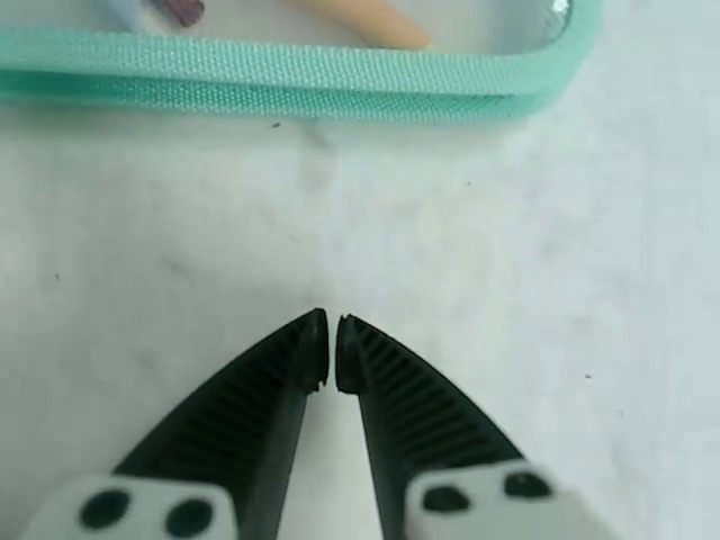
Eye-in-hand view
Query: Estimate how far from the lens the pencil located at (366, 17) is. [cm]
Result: 17 centimetres
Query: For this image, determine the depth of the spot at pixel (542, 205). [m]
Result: 0.18 metres
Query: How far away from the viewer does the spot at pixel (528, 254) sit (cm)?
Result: 17 centimetres
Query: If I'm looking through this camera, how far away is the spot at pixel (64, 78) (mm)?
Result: 157 millimetres
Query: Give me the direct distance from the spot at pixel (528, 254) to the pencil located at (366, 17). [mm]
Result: 96 millimetres
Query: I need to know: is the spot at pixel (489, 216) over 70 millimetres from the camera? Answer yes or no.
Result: yes
